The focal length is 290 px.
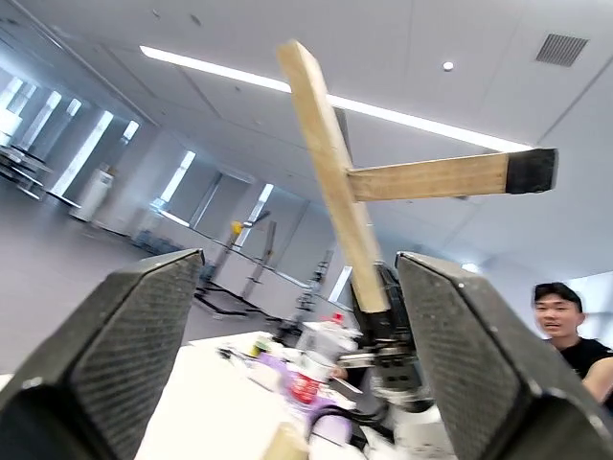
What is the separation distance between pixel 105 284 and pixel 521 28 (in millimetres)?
2140

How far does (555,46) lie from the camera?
4.852 ft

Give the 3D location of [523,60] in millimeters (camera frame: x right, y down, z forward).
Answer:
(1220, -1030, 1616)

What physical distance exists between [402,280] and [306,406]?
87.9 cm

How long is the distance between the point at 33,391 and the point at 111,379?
0.016 metres

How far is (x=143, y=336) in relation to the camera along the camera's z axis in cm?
7.1

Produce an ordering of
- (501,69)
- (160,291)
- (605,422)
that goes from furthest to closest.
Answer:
(501,69) → (160,291) → (605,422)

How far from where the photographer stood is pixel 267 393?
2.781ft

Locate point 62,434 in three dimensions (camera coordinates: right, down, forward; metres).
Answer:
(-0.057, 0.045, 0.068)

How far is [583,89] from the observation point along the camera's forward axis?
161.2 centimetres

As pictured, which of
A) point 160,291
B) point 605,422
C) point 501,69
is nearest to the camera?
point 605,422

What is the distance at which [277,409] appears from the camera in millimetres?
785

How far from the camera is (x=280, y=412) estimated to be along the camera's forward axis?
783mm

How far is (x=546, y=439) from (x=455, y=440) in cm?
2.4

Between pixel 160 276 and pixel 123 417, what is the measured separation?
3.5cm

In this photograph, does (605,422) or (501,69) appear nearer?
(605,422)

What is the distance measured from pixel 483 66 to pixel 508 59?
131 millimetres

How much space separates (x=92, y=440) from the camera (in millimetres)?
68

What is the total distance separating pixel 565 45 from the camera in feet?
4.758

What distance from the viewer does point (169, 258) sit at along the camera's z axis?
82mm

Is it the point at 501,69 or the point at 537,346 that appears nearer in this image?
the point at 537,346

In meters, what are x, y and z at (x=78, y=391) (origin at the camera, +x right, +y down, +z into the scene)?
(-0.051, 0.033, 0.065)
